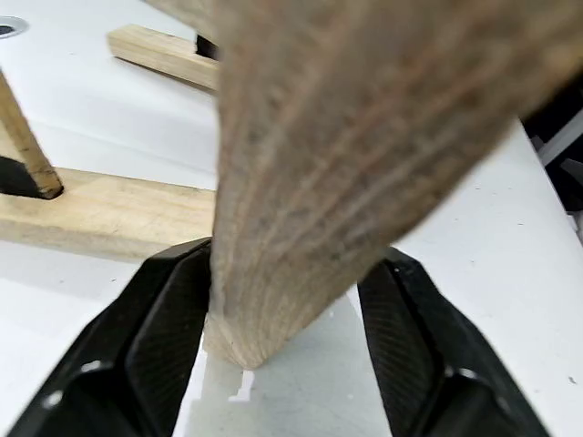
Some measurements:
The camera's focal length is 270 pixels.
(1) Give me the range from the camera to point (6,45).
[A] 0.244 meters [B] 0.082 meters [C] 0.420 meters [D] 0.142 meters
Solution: [A]
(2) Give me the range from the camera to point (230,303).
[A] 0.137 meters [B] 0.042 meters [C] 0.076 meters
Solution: [C]
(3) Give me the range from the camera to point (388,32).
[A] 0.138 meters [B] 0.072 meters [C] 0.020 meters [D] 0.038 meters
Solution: [D]
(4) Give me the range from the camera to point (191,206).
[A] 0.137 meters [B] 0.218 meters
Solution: [A]
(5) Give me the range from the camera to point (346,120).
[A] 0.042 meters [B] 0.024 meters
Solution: [A]
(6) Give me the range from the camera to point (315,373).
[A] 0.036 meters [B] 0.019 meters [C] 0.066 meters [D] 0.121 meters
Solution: [D]
